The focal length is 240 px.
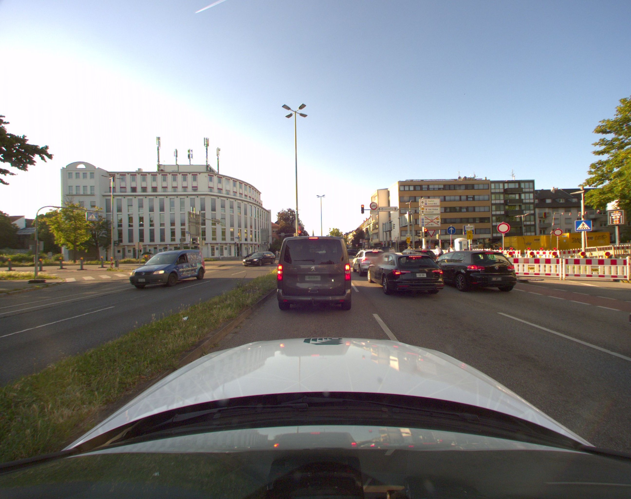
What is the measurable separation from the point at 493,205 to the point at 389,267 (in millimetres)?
67795

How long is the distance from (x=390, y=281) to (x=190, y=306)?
6032 millimetres

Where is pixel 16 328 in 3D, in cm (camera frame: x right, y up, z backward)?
(-678, -176, -528)

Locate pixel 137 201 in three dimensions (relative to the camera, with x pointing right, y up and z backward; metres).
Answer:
(-43.31, 10.92, -56.18)

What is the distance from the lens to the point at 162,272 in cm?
1139

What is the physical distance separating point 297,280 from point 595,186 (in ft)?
78.1

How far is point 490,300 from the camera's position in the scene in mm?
6962

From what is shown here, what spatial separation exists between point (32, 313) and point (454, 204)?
225ft

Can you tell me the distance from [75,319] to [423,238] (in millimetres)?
62392

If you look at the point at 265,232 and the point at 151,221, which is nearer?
the point at 265,232

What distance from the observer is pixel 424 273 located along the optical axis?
730 cm

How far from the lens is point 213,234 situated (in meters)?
62.7

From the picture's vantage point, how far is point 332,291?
18.3 feet

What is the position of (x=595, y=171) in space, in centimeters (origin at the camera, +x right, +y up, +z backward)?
(1903, 523, -1631)

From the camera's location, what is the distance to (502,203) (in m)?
60.1

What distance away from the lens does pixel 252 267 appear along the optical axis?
22.4m

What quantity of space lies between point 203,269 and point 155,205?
178 feet

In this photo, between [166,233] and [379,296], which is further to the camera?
[166,233]

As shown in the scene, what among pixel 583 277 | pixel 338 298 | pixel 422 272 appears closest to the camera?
pixel 338 298

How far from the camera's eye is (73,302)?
8.36 m

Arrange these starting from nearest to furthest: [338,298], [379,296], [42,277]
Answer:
1. [338,298]
2. [379,296]
3. [42,277]

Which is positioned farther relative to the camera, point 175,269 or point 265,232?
point 265,232

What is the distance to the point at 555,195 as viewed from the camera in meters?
64.6
